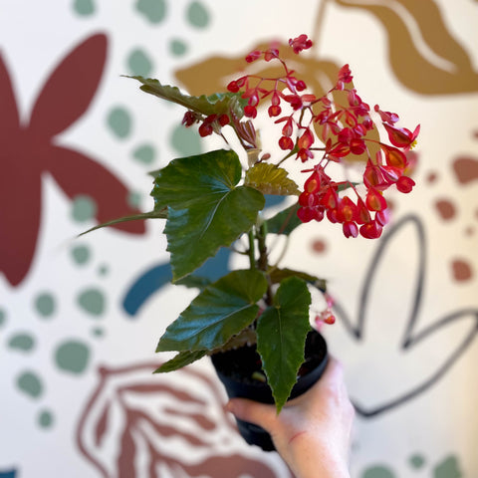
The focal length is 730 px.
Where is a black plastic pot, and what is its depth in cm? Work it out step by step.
Position in the image: (260, 390)
Edge pixels: (229, 397), (326, 348)
Size in the image = √((326 - 229)² + (397 - 348)²) = 109 px
Real size ≈ 11.0 cm
Depth = focal length × real size / size in the image = 730 × 11.0 / 109 = 73.7 cm
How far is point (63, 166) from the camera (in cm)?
97.0
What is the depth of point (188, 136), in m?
0.968
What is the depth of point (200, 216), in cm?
56.2
